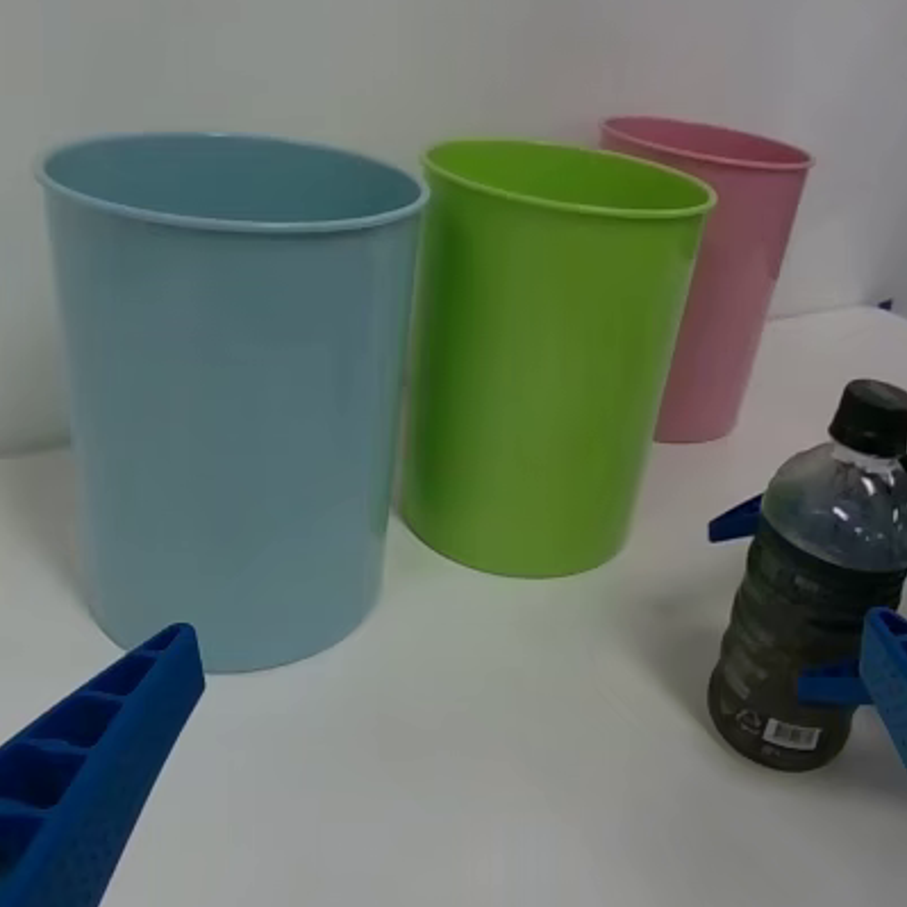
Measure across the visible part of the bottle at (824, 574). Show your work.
True size ≈ 5.8 cm
Edges: (749, 550), (898, 599)
Apparent size = √((898 - 749)² + (599 - 550)²) = 157 px
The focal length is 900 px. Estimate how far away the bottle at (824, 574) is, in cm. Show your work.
Depth = focal length · true size / apparent size = 900 · 5.8 / 157 = 33.2 cm
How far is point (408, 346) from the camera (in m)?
0.43
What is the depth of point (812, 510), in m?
0.34
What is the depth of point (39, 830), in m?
0.10
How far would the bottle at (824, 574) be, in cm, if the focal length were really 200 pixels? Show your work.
Depth = focal length · true size / apparent size = 200 · 5.8 / 157 = 7.4 cm
